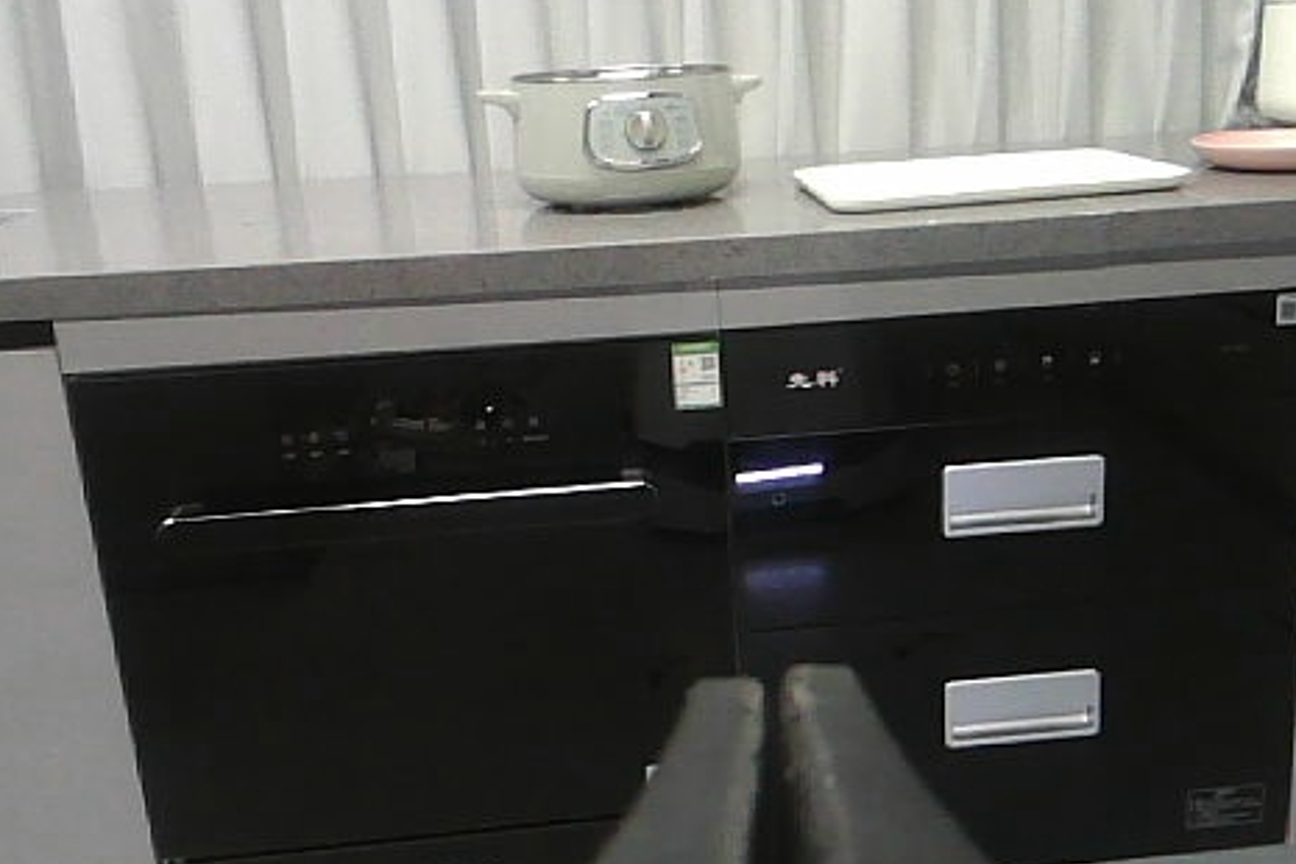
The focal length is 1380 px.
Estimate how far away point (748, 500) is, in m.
1.355
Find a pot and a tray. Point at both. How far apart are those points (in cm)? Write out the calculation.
Pot: at (620, 135), depth ≈ 137.2 cm
Tray: at (990, 179), depth ≈ 146.0 cm
Offset in the image plane ≈ 38.4 cm
Depth offset = 146.0 - 137.2 = 8.8 cm
Total distance = sqrt(offset in the image plane^2 + depth offset^2) = sqrt(38.4^2 + 8.8^2) = 39.4 cm
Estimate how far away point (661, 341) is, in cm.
128.8
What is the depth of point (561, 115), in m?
1.385
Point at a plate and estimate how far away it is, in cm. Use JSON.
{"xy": [1289, 149], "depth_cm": 144.4}
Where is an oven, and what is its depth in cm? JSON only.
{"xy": [391, 617], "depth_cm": 134.5}
